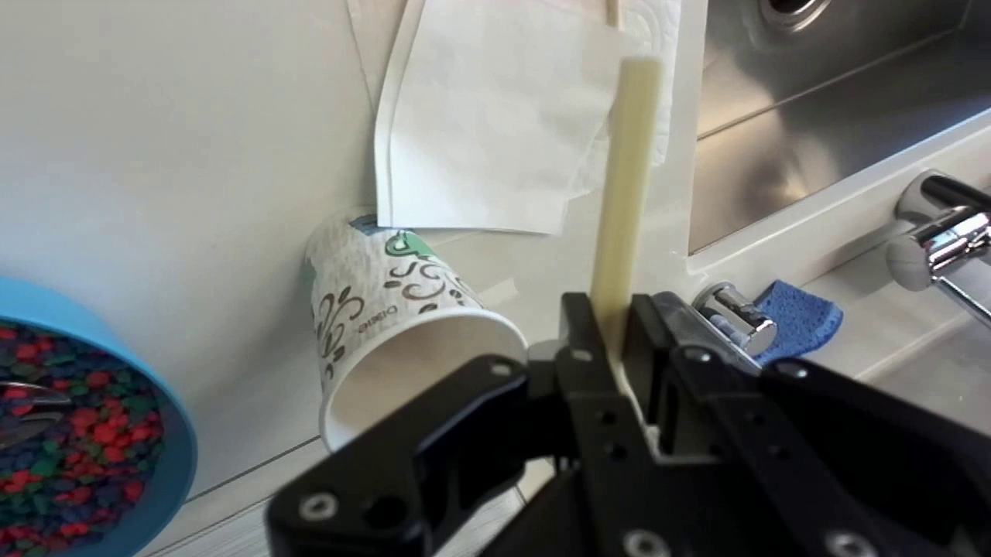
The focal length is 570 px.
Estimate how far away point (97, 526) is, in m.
0.27
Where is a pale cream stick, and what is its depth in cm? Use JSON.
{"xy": [635, 107], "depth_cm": 13.6}
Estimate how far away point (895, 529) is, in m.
0.08
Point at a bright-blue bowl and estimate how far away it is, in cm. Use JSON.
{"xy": [36, 306], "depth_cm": 20.9}
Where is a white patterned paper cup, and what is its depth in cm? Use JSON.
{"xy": [404, 322], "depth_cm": 20.5}
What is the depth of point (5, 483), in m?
0.25
